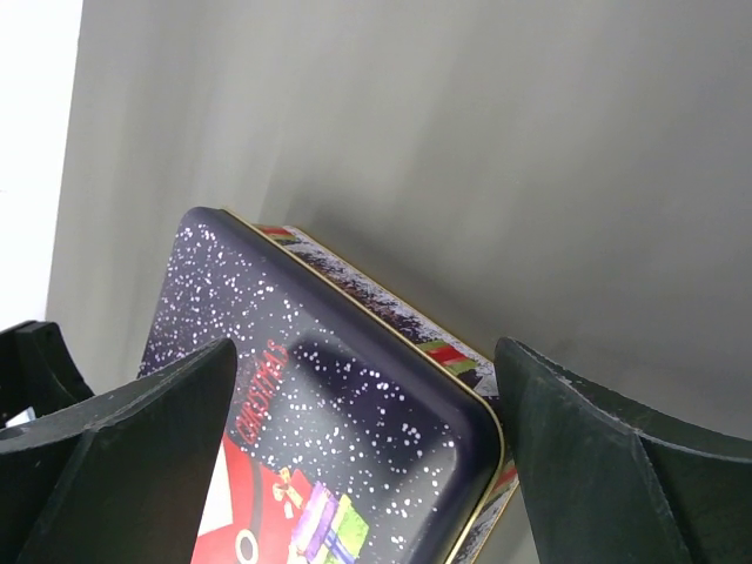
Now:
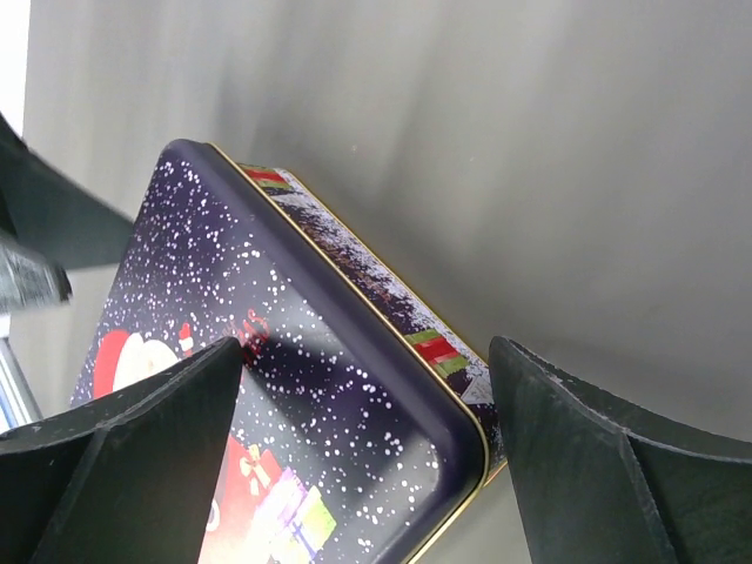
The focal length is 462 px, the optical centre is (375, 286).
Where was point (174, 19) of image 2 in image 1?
[209, 116]
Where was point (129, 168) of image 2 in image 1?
[160, 241]
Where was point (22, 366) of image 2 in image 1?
hidden
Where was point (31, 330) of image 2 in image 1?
hidden
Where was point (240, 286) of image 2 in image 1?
moved
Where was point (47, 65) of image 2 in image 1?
[87, 117]
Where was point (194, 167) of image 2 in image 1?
moved
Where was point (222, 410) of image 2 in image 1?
on the gripper
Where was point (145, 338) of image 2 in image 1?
hidden
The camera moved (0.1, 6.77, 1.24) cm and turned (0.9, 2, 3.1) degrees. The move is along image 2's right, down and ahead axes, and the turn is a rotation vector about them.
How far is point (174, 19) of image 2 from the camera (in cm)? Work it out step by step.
Same point in image 1: (209, 116)
Lens distortion: small
Without the rotation = (209, 116) rotated by (-0.9, -2, -3.1) degrees = (183, 132)
Parallax in y = 132 - 19 = 113 px
Pixels from centre = 132 - 286 = -154 px
Depth = (focal length * move down - pixels from centre * move ahead) / parallax = (462 * 6.77 - (-154) * 1.24) / 113 = (3127.74 - (-190.96)) / 113 = 3318.7 / 113 = 29.4 cm
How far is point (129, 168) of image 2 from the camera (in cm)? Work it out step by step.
Same point in image 1: (160, 241)
Lens distortion: small
Without the rotation = (160, 241) rotated by (-0.9, -2, -3.1) degrees = (138, 260)
Parallax in y = 260 - 168 = 92 px
Pixels from centre = 260 - 286 = -26 px
Depth = (focal length * move down - pixels from centre * move ahead) / parallax = (462 * 6.77 - (-26) * 1.24) / 92 = (3127.74 - (-32.24)) / 92 = 3159.98 / 92 = 34.3 cm
